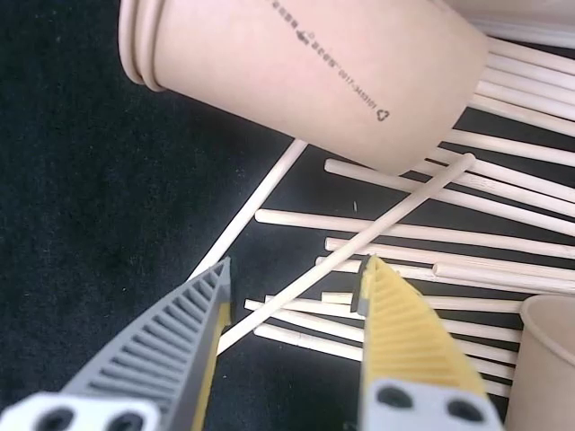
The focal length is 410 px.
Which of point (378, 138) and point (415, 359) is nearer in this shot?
point (415, 359)

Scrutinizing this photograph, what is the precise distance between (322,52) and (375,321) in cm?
7.0

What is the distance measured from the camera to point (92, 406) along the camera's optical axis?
71mm

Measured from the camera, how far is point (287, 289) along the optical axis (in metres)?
0.174

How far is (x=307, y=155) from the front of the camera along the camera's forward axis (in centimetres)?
17.2

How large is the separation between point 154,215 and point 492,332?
156 mm

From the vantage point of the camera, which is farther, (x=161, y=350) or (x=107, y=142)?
(x=107, y=142)

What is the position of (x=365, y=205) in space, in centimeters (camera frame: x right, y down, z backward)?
(3.8, -0.2, -17.5)

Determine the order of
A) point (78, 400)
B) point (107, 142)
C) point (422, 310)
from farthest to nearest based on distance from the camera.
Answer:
point (107, 142) > point (422, 310) > point (78, 400)

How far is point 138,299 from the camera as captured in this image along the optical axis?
178mm

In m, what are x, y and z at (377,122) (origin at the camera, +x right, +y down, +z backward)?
(0.029, -0.025, -0.118)

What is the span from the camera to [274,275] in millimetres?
178

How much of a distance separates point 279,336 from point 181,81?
0.374 ft

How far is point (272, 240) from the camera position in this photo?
0.176m

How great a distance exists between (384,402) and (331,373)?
11.1cm

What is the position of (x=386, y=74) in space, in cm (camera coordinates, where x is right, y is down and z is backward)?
(3.0, -3.6, -11.1)

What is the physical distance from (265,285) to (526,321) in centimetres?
10.4

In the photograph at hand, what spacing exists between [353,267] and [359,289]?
5.4 cm

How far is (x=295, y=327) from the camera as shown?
181 mm

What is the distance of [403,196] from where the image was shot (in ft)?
0.573

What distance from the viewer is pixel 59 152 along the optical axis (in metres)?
0.171

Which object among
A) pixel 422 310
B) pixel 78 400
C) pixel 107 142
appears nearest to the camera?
pixel 78 400

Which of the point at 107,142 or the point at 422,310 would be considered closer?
the point at 422,310
